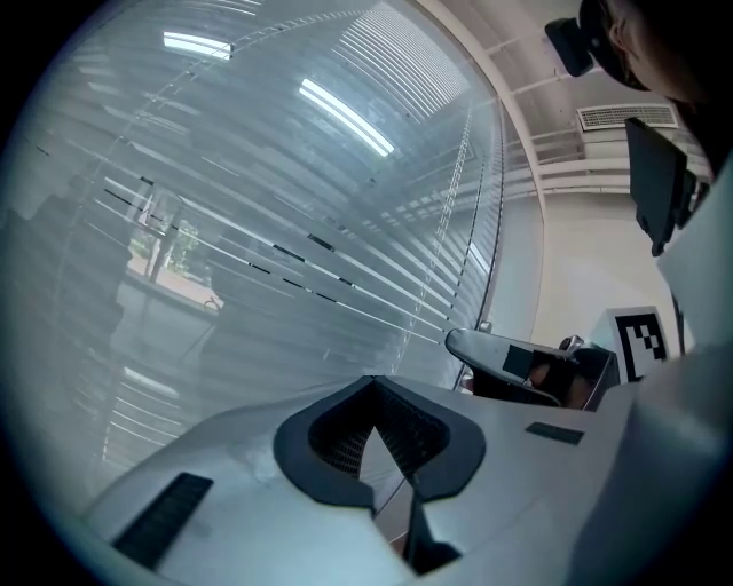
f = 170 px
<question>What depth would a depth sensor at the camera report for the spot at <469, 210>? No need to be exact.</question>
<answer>Approximately 27 centimeters</answer>
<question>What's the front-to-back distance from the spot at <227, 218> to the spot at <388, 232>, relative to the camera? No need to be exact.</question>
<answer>Approximately 8 centimeters</answer>
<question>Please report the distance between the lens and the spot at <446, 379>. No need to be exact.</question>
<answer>Approximately 26 centimeters</answer>
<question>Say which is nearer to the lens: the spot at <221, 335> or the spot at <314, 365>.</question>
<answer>The spot at <221, 335></answer>
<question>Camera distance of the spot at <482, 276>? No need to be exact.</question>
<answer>Approximately 30 centimeters</answer>
